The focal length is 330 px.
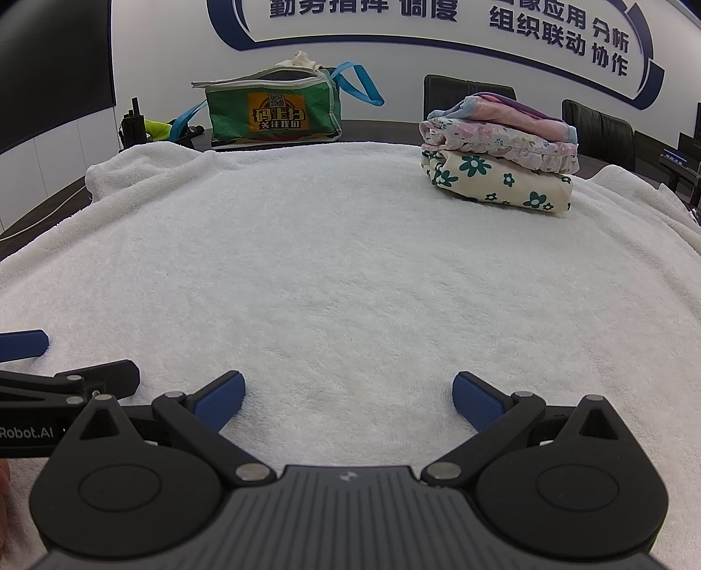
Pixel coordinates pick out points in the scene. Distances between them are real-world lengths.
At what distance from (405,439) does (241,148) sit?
656 mm

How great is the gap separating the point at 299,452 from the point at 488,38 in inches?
106.98

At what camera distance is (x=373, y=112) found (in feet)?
7.147

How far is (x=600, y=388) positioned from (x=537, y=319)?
70mm

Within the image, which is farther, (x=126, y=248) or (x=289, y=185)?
(x=289, y=185)

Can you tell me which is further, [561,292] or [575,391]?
[561,292]

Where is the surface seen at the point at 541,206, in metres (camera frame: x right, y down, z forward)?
(0.244, -0.118, 0.355)

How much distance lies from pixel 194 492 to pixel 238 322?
0.158 metres

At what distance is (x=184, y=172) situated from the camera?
40.9 centimetres

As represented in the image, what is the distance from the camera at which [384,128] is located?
29.52 inches

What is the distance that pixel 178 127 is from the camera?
1.918ft

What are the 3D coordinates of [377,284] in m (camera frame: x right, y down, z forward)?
(0.020, -0.010, 0.239)

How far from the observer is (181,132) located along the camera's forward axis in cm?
61.8

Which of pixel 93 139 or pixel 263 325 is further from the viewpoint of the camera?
pixel 93 139

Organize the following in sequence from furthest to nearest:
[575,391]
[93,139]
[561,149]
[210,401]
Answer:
1. [93,139]
2. [561,149]
3. [575,391]
4. [210,401]

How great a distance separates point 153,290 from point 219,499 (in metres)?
0.223

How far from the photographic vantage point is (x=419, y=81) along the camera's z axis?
6.515 ft

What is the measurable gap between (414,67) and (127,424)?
8.481 ft

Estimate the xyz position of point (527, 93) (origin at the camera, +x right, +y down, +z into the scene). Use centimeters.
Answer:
(137.2, -159.0, 188.0)

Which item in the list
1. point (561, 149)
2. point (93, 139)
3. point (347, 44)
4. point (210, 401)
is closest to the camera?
point (210, 401)

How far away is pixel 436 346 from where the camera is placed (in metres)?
0.190

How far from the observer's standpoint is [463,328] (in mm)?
202

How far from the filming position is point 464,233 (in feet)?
1.002
